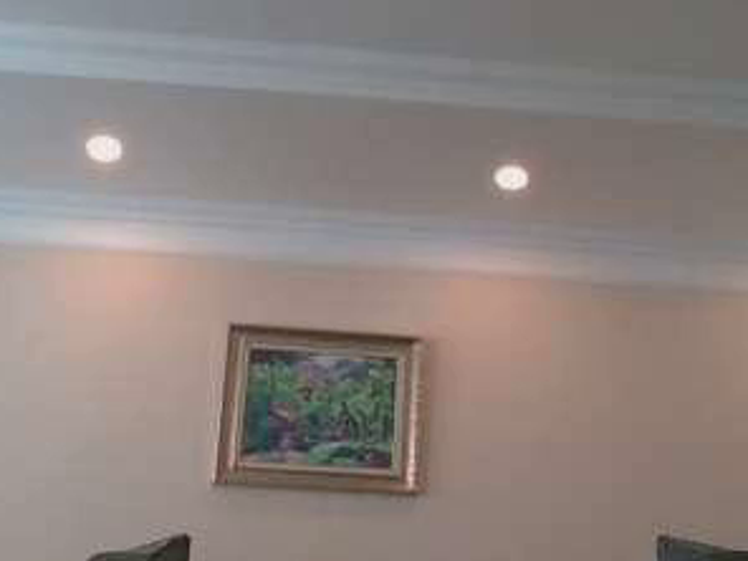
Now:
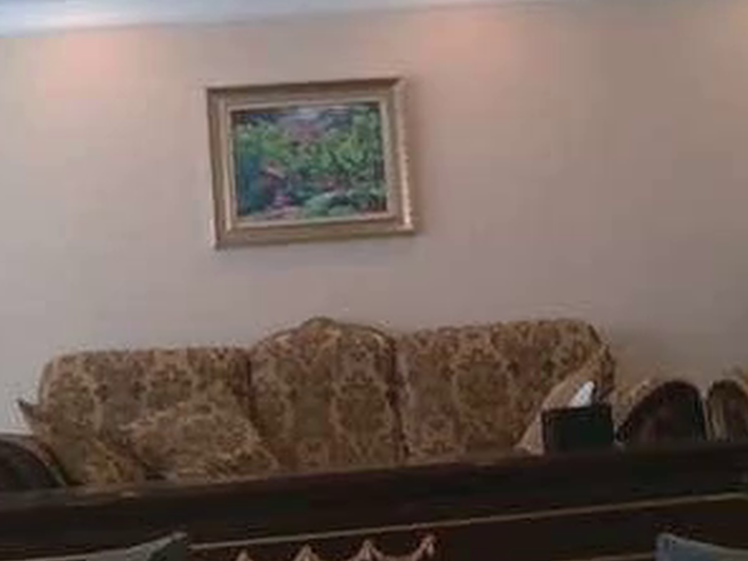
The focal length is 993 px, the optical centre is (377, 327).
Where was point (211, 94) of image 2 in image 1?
[233, 330]
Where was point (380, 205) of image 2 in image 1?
[384, 461]
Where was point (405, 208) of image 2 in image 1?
[409, 467]
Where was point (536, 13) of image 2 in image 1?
[560, 292]
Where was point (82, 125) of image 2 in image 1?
[102, 343]
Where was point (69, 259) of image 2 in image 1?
[65, 475]
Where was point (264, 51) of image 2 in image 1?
[291, 295]
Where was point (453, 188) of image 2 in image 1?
[460, 453]
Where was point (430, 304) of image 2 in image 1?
out of view
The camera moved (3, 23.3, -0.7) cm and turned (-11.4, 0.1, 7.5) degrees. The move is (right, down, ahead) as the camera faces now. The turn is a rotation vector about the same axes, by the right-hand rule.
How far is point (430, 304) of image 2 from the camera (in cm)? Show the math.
Same point in image 1: out of view, so can't triangulate
Depth by eye ≈ 396.5 cm
